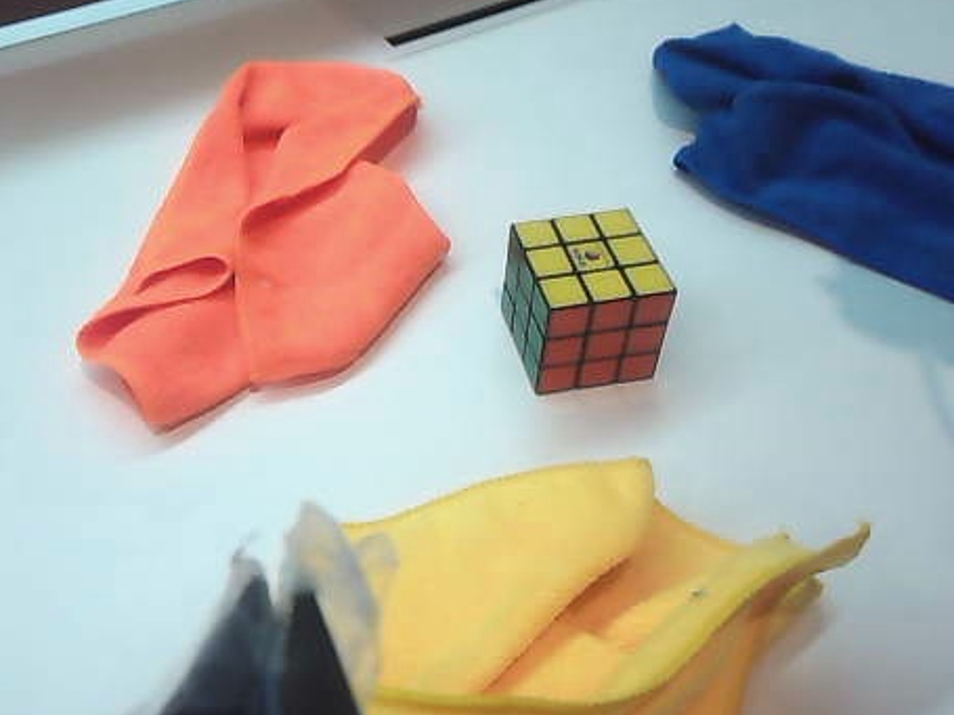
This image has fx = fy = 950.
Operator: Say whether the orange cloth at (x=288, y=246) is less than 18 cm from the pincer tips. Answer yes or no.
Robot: no
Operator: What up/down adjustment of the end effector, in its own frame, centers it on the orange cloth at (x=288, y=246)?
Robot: down by 16.3 cm
